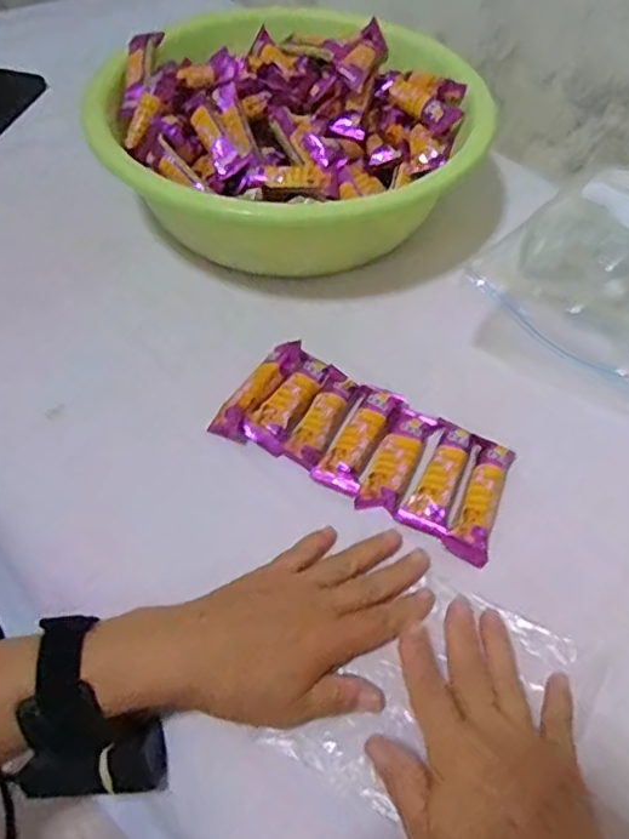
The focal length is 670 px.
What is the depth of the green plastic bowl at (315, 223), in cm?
60.6
